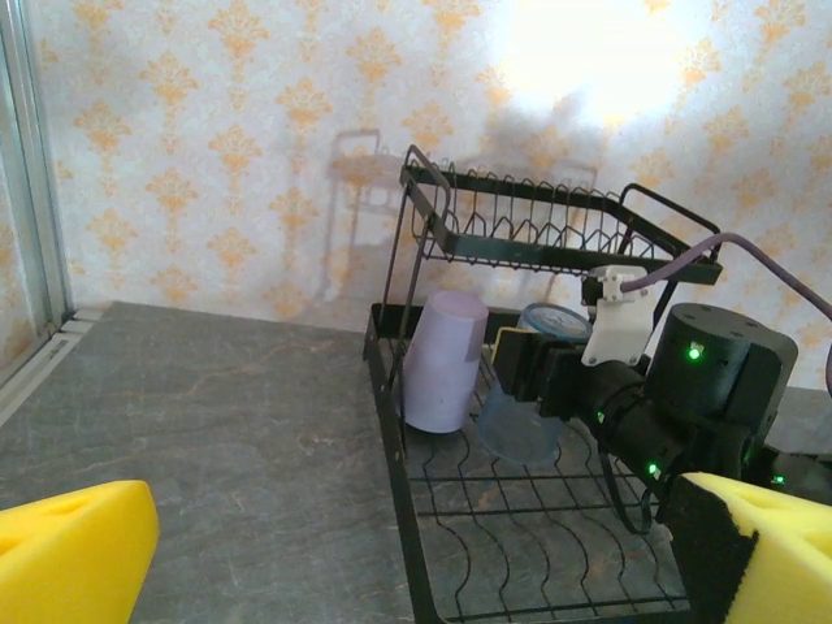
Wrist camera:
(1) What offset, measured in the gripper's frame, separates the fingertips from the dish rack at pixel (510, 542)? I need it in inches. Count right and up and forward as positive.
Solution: [+3.2, -11.5, +9.3]
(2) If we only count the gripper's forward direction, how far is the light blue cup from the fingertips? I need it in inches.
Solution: 12.6
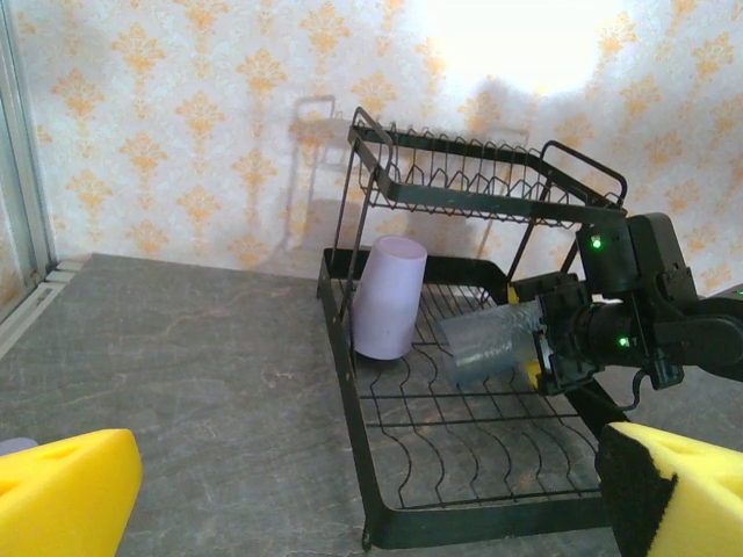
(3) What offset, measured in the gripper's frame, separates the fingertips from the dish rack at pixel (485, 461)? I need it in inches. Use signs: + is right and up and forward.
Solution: [+4.4, -11.2, +10.2]
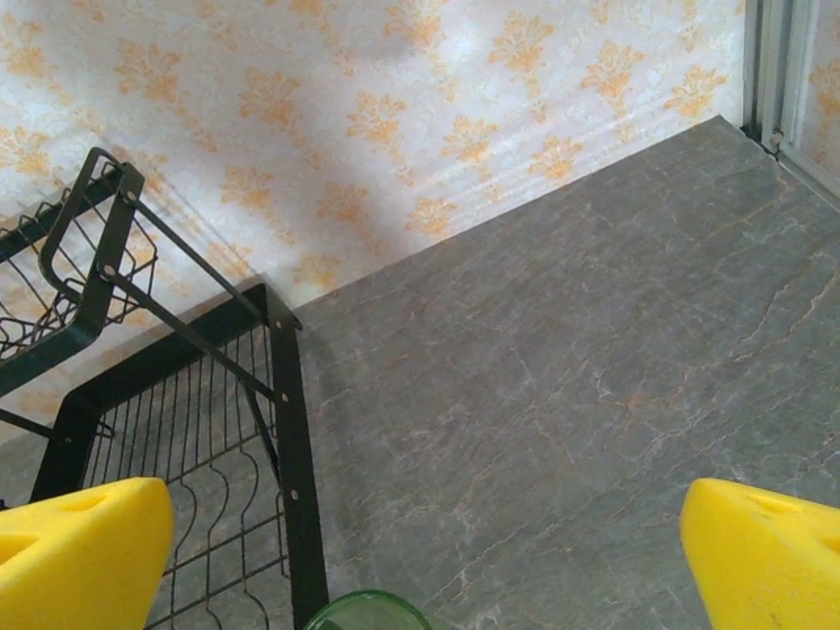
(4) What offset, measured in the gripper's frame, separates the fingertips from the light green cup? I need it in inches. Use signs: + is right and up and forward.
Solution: [-1.2, -6.1, +3.2]
